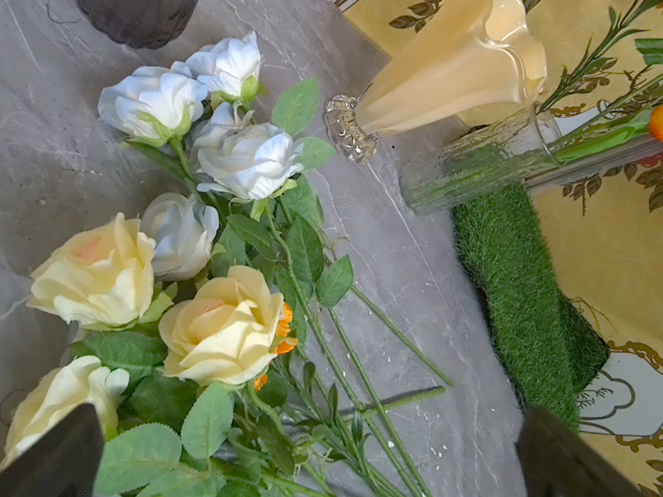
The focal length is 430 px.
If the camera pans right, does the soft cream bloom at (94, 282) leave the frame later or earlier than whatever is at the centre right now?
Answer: earlier
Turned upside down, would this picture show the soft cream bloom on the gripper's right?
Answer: yes
